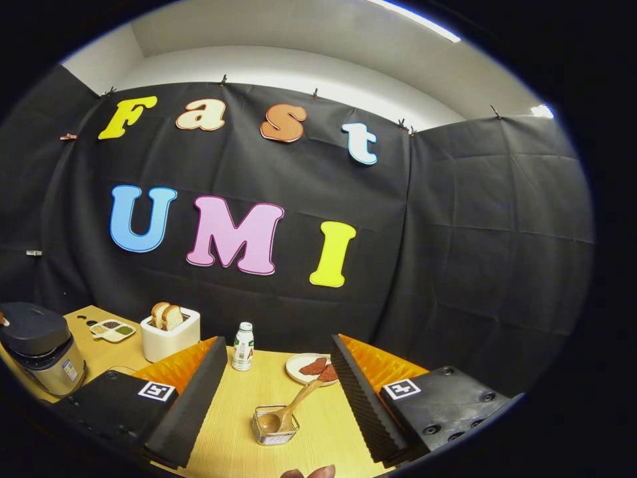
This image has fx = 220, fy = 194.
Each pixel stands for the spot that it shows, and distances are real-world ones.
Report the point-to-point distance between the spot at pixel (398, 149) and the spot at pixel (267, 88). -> 826 millimeters
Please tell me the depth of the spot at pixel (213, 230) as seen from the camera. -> 762 millimeters
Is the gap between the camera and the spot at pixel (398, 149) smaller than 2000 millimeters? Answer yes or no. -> Yes
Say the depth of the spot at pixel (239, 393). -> 401 millimeters
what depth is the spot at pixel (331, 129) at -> 968 millimeters
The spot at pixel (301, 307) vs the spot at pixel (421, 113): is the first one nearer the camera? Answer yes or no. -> Yes
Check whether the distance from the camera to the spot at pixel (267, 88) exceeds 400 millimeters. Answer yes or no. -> Yes
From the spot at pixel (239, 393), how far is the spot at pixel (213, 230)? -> 667 millimeters
